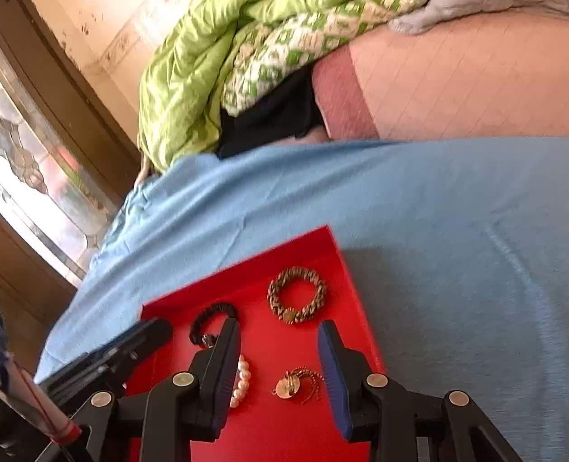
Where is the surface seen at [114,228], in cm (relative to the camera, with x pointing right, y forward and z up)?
(-44.8, 63.5, 1.5)

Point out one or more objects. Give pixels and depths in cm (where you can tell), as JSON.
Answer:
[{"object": "cloth", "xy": [464, 213], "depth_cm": 23.7}, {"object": "stained cream wall", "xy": [101, 0]}, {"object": "woven bracelet", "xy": [297, 295]}, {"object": "tray", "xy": [338, 261]}, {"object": "hair tie", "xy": [212, 320]}, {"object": "pendant", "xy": [295, 386], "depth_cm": 18.3}]

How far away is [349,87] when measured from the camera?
1.309 feet

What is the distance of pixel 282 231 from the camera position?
1.124 ft

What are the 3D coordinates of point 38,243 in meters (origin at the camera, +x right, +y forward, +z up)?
(-0.864, 0.690, -0.022)

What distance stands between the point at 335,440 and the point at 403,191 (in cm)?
26.5

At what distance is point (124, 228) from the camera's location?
23.96 inches

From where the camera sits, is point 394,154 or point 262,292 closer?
point 262,292

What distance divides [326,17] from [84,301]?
25.90 inches

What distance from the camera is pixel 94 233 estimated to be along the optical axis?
0.893m

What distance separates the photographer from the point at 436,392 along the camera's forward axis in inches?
5.63

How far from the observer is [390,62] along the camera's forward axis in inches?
13.54

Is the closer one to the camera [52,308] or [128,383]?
[128,383]

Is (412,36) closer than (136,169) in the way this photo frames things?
Yes

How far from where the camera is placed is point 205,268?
14.00 inches

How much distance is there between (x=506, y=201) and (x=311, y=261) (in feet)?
0.722

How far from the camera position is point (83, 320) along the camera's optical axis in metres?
0.388

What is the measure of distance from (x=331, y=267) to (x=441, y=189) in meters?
0.156
